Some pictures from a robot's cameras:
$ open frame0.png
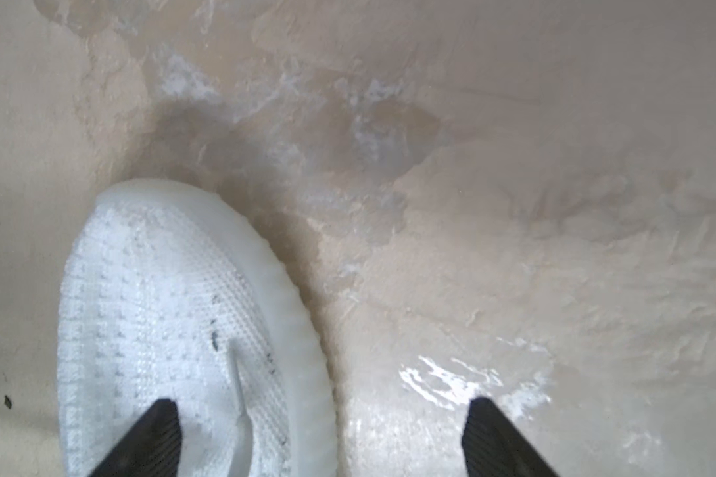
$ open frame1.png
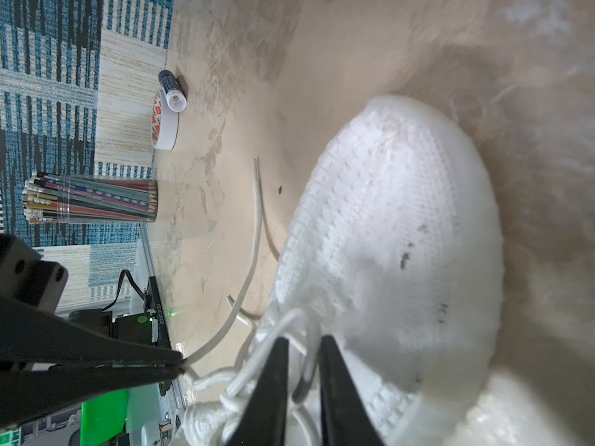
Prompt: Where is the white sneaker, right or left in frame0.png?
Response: left

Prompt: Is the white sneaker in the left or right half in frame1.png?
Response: right

